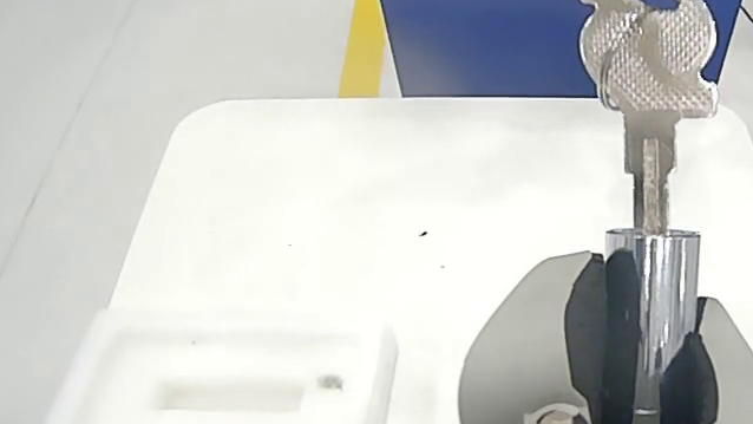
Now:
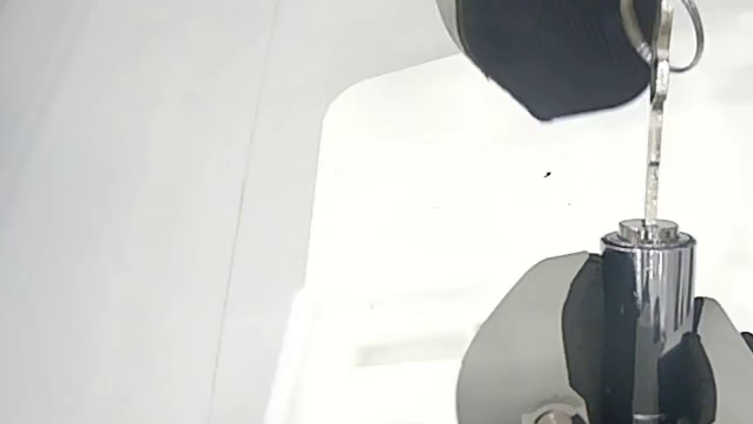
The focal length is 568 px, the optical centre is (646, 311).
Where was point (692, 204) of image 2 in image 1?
hidden
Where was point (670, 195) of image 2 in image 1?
hidden
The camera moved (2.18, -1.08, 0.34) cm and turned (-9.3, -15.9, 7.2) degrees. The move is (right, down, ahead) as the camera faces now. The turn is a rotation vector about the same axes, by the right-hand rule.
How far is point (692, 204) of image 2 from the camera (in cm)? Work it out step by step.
Same point in image 1: hidden, so can't triangulate
Depth ≈ 49.2 cm
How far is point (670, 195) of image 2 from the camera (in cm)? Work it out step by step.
Same point in image 1: hidden, so can't triangulate
Depth ≈ 49.9 cm
